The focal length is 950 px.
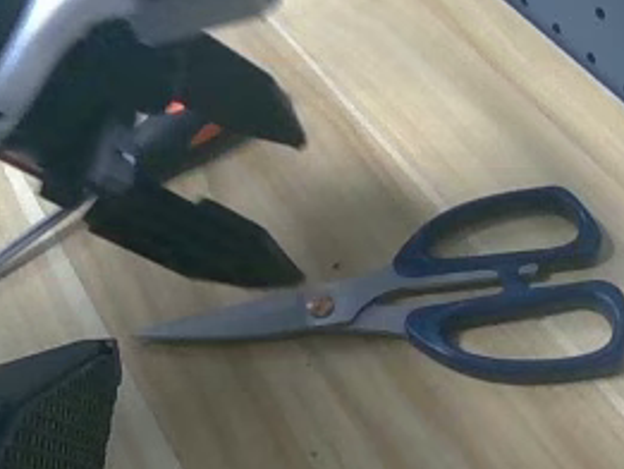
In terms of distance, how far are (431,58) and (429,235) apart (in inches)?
4.07

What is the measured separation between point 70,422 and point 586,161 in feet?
1.054

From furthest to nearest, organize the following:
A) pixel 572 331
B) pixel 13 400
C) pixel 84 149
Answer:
pixel 572 331
pixel 84 149
pixel 13 400

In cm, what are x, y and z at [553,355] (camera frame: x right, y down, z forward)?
(8.4, 4.2, 32.4)

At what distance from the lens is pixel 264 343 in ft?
1.115

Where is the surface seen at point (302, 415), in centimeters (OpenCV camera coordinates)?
(-0.3, 6.2, 32.0)

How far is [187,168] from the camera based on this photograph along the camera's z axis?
397 millimetres

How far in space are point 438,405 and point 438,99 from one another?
0.147m

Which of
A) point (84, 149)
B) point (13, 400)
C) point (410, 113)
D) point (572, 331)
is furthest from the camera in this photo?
point (410, 113)

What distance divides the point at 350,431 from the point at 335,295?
0.178 feet

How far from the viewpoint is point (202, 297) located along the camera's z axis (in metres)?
0.355

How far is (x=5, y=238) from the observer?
384mm

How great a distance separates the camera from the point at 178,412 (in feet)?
1.066

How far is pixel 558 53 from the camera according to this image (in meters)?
0.416

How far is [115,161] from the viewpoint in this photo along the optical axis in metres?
0.274

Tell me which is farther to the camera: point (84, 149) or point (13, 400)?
point (84, 149)

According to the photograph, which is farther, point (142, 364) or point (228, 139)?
point (228, 139)

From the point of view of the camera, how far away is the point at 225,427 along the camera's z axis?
32.0 cm

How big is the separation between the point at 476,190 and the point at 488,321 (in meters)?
0.062

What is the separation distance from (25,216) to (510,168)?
0.199 metres

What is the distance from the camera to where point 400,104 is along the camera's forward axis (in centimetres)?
40.8

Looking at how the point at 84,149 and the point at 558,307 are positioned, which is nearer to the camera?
the point at 84,149

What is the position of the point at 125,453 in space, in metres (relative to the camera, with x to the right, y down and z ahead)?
(-0.063, 0.074, 0.317)
